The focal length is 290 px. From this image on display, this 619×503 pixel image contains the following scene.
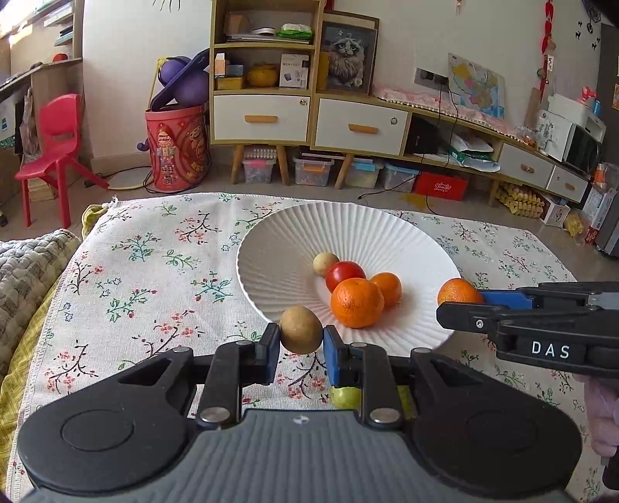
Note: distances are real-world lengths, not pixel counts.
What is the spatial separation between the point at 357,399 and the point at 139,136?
1.50 m

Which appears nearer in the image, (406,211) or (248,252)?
(248,252)

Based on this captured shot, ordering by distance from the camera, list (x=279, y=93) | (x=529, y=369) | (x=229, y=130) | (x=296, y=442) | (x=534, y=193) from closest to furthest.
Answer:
(x=296, y=442) < (x=529, y=369) < (x=279, y=93) < (x=229, y=130) < (x=534, y=193)

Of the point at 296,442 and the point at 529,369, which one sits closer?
the point at 296,442

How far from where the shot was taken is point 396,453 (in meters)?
0.05

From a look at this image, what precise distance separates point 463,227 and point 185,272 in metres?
0.42

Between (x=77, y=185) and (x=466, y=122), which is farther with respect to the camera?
(x=77, y=185)

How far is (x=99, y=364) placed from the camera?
0.18 meters

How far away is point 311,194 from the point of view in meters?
1.15

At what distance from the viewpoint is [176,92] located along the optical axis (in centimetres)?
89.1

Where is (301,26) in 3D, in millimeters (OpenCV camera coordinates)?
(-1, -863, 783)

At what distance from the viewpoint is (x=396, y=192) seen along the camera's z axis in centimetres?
124.7

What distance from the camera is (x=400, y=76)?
3.538 feet

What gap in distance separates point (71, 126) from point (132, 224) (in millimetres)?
1050

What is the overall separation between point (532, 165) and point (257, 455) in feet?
5.61

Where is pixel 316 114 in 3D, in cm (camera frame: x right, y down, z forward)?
(5.5, -55.6, 96.4)

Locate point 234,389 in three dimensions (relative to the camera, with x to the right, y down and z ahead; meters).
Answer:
(-0.019, 0.034, 0.073)

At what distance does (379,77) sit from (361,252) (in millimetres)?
1182

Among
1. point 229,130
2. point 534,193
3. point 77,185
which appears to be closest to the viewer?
point 229,130

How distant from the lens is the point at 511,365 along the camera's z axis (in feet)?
0.71

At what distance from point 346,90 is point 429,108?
0.37 metres

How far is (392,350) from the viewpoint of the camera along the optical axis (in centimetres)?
18.8

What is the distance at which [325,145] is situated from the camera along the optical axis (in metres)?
1.05
